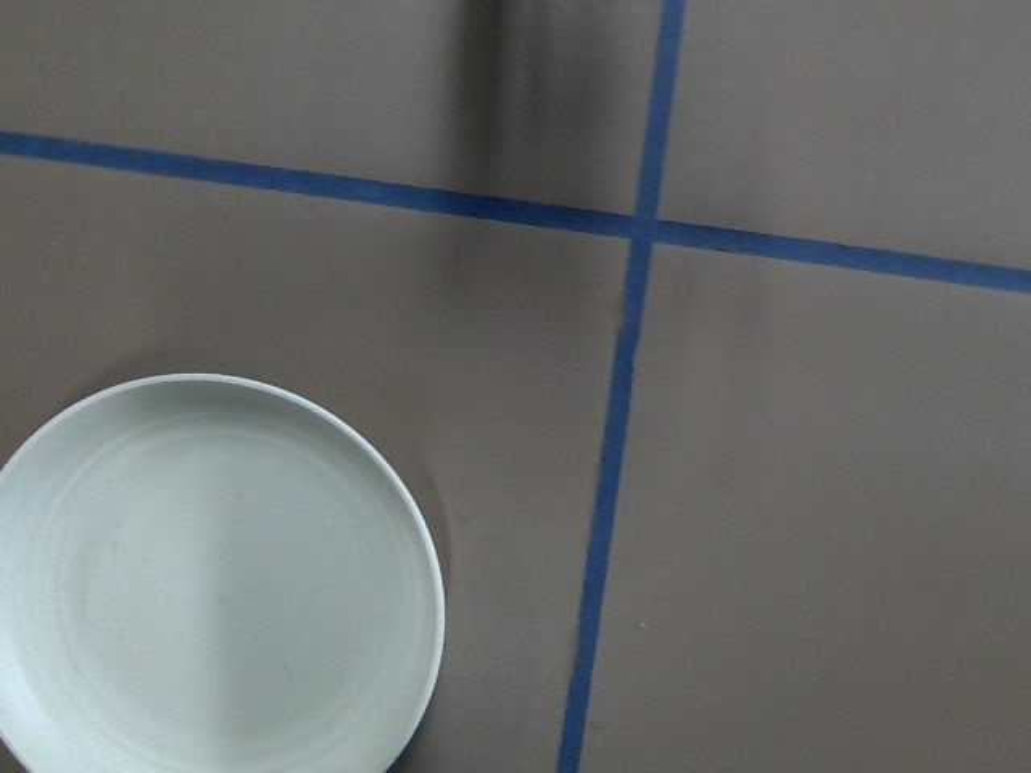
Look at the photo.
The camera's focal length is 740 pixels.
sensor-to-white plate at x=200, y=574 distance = 33.3 centimetres
